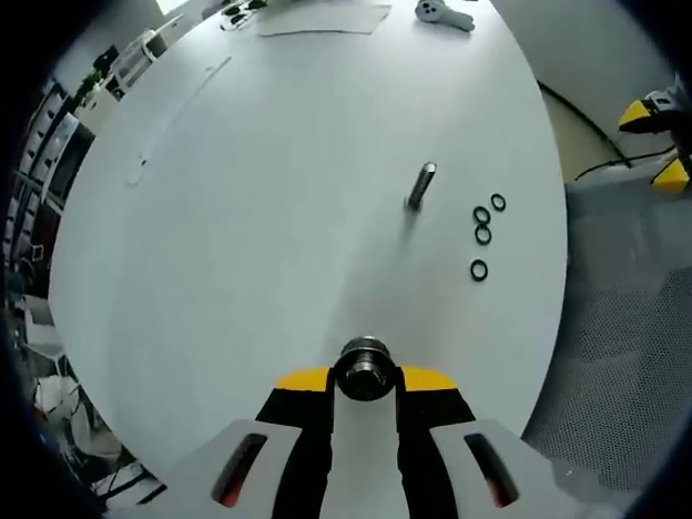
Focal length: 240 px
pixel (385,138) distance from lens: 217 millimeters
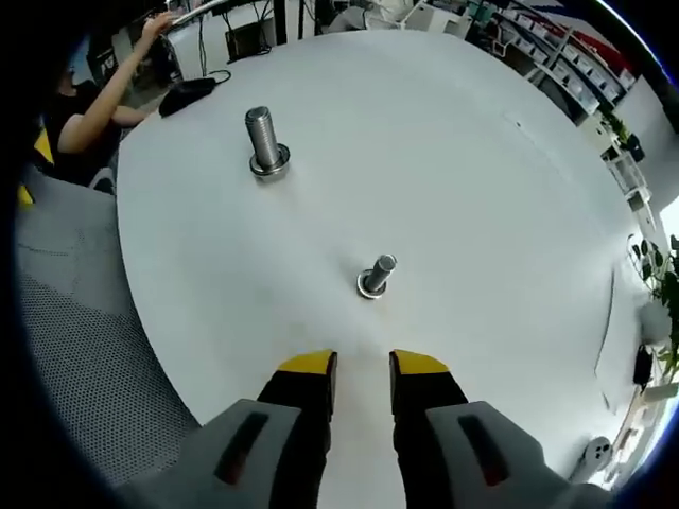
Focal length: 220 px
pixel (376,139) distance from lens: 216 millimeters
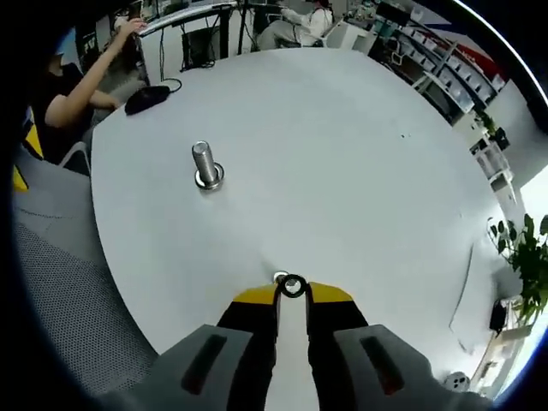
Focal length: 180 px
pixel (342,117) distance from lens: 321 millimeters
